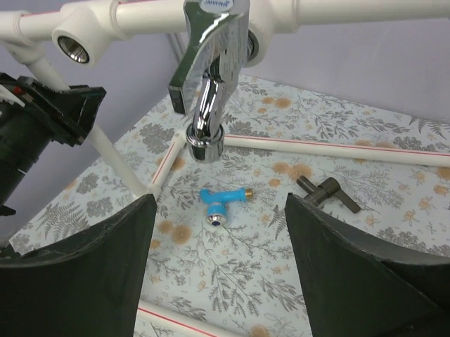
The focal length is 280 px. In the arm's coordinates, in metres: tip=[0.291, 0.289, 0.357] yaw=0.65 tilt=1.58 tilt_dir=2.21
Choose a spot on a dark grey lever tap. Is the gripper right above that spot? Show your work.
Dark grey lever tap: at (327, 194)
Going straight down, the gripper lands at: (272, 325)
Offset right in the picture ≈ 0.124 m
Offset up in the picture ≈ 0.195 m
Picture right, in the arm's axes = (cos(yaw), sin(yaw)) = (cos(0.65), sin(0.65)) = (0.796, 0.605)
Picture up, in the arm's axes = (-sin(yaw), cos(yaw)) = (-0.605, 0.796)
Move = offset right × picture right + offset up × picture up = 0.124 × (0.796, 0.605) + 0.195 × (-0.605, 0.796) = (-0.019, 0.230) m
New position = tip + move = (0.291, 0.289) + (-0.019, 0.230) = (0.272, 0.519) m
Distance to move = √((-0.019)² + 0.230²) = 0.231 m
Lined up (within 0.02 m)? 0.231 ≥ 0.02, so no
